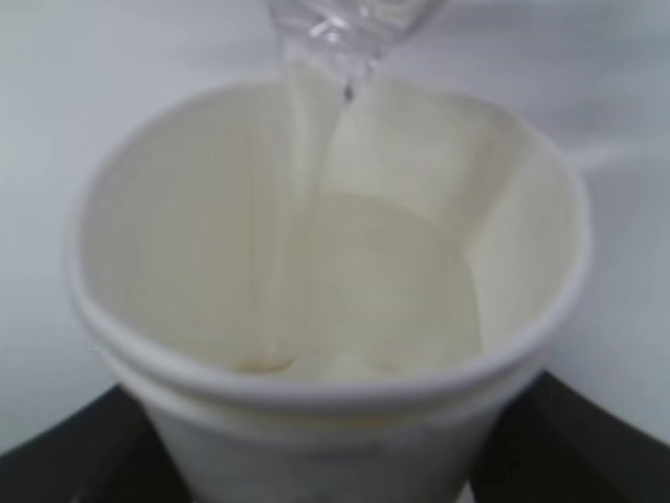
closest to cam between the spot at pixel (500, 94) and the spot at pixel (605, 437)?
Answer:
Should be the spot at pixel (605, 437).
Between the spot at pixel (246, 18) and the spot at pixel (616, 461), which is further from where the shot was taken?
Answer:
My answer is the spot at pixel (246, 18).
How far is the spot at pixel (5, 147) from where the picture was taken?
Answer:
0.23 metres from the camera.
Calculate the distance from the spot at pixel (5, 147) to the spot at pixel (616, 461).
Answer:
Roughly 0.25 metres.
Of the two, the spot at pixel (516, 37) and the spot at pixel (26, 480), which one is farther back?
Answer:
It would be the spot at pixel (516, 37).
